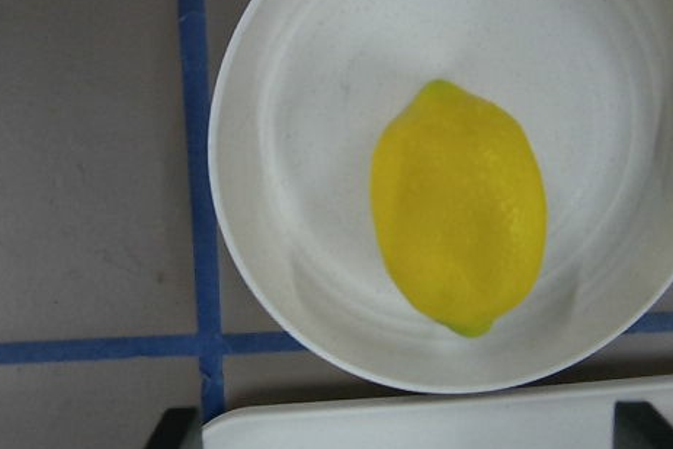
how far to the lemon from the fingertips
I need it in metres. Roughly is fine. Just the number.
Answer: 0.09
